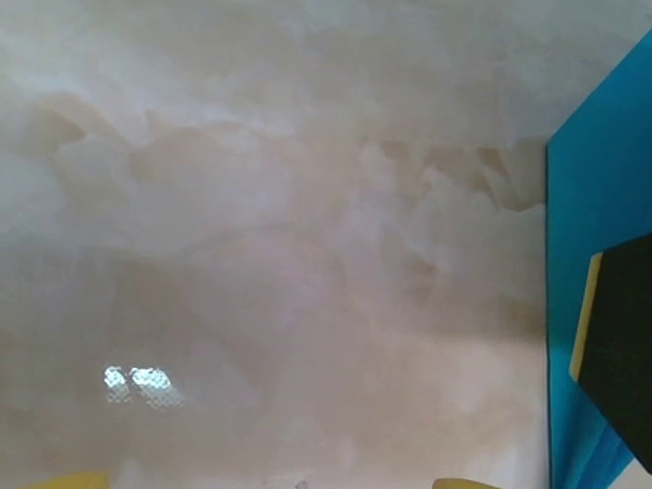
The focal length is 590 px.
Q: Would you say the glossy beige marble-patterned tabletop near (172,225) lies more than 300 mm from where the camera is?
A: no
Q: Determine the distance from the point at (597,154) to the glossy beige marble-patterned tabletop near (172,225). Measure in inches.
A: Close to 6.2 in.
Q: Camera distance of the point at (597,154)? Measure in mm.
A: About 222 mm from the camera.
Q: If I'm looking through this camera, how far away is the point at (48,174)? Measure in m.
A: Somewhere near 0.137 m.
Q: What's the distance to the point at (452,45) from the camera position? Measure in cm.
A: That's 20.1 cm.
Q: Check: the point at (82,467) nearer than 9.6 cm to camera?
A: no
